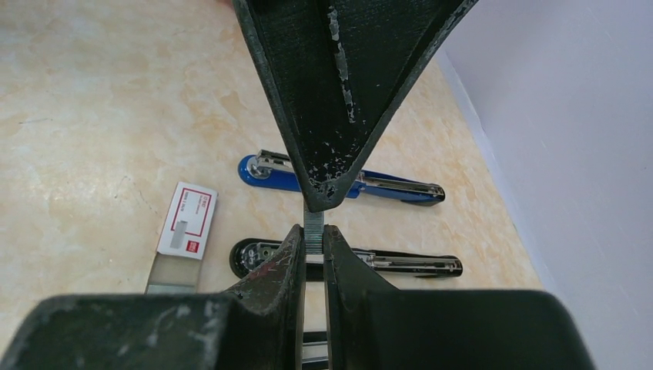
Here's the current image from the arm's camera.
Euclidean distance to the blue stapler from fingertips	0.23 m
